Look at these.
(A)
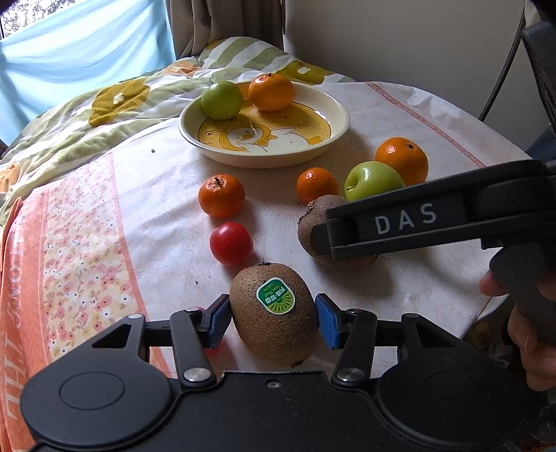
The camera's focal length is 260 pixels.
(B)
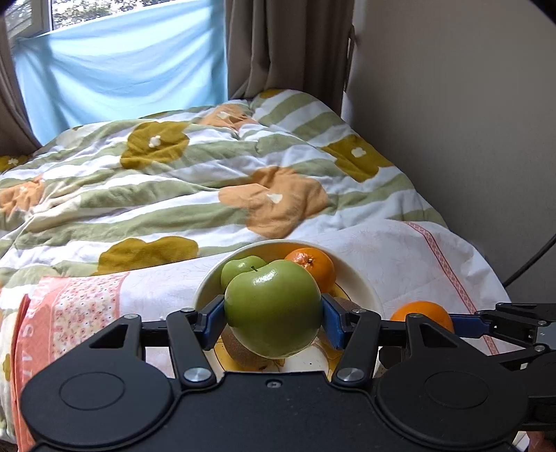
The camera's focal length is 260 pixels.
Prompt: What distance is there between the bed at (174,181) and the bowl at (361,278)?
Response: About 60.4 centimetres.

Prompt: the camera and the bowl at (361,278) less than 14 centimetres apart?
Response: No.

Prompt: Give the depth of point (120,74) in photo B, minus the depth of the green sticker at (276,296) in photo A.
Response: 81.9 centimetres.

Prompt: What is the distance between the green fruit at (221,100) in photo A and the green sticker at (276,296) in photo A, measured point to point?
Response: About 25.9 centimetres.

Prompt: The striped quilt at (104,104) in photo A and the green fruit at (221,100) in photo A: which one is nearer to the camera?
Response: The green fruit.

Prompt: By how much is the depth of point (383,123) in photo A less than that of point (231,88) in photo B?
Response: 77.6 centimetres.

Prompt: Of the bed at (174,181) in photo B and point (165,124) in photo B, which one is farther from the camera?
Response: Point (165,124) in photo B.

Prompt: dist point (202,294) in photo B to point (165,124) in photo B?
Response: About 78.3 centimetres.

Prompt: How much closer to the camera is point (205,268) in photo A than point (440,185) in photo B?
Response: 63.2 centimetres.

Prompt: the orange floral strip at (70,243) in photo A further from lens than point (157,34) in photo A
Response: No.

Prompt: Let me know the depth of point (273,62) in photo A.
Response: About 90.0 centimetres.

